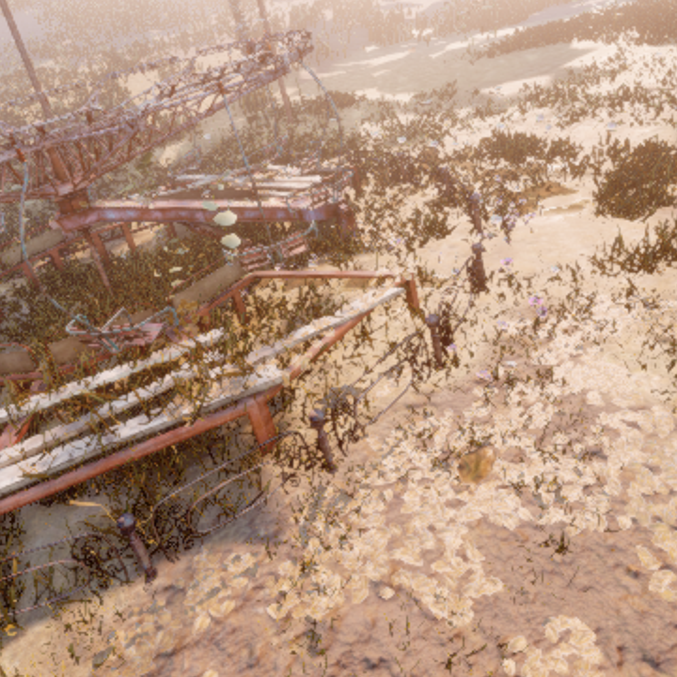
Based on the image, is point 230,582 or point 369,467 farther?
point 369,467

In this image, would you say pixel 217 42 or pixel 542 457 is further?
pixel 217 42

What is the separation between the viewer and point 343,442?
667 centimetres

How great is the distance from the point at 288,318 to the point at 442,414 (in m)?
3.33

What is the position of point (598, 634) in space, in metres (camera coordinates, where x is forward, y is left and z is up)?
(4.72, -1.80, -2.01)

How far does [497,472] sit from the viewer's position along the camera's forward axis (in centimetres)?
609

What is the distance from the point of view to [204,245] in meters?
13.4

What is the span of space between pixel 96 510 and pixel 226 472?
1570mm

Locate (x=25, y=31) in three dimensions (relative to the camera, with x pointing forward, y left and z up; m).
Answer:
(47.57, 27.46, 26.83)

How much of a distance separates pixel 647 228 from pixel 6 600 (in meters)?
9.03

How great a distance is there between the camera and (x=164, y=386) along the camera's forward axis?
7.36m

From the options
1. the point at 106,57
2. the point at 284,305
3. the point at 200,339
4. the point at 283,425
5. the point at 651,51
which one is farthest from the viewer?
the point at 106,57

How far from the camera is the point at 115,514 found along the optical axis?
6.86 metres

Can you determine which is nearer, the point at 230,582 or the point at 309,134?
the point at 230,582

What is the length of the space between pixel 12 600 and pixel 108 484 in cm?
176

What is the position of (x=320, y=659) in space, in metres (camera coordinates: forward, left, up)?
(5.01, 0.16, -2.36)

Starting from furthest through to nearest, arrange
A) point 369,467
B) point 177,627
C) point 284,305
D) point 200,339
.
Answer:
1. point 284,305
2. point 200,339
3. point 369,467
4. point 177,627

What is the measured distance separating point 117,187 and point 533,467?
18.7m

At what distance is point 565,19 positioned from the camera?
87.6 ft

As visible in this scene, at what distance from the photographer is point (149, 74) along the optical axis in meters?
34.8

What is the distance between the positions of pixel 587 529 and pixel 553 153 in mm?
9914

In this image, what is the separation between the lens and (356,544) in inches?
226

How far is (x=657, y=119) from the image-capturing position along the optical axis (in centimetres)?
1338
